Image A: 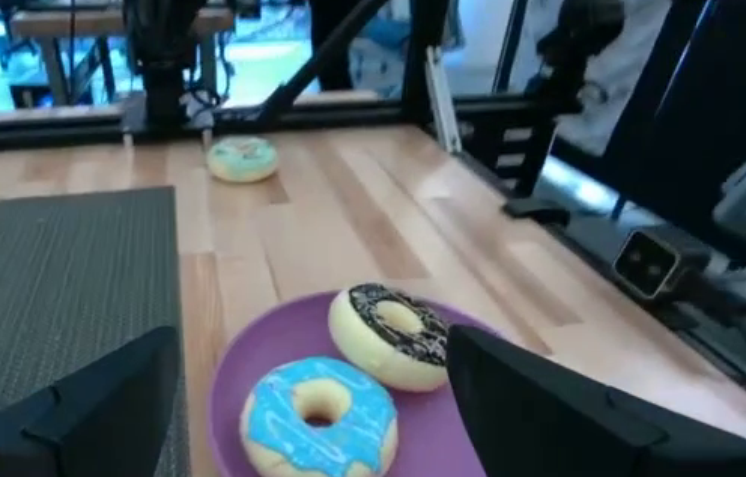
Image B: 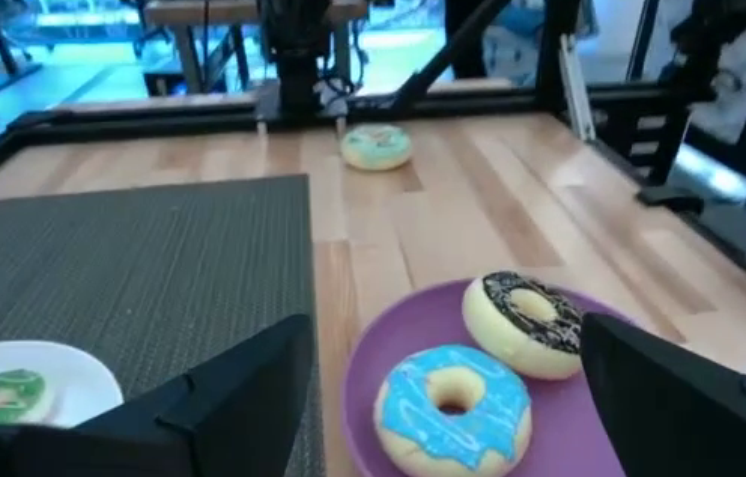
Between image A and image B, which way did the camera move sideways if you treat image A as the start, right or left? Left.
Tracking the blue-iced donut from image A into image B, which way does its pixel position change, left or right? Right.
